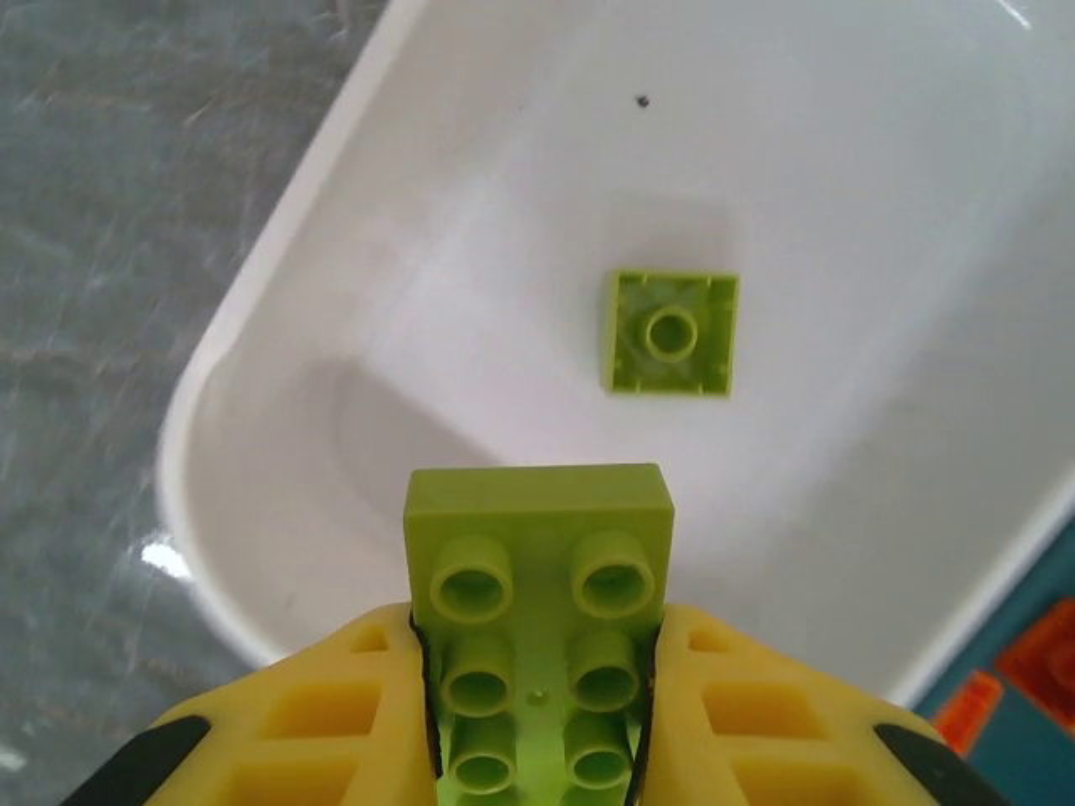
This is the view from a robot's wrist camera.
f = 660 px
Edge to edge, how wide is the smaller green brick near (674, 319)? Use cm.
It measures about 3.1cm.

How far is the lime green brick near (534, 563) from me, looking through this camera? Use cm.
About 7.9cm from the camera.

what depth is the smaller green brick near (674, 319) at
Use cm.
16.8cm.

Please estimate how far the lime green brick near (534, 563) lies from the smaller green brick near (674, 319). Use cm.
roughly 10.4cm

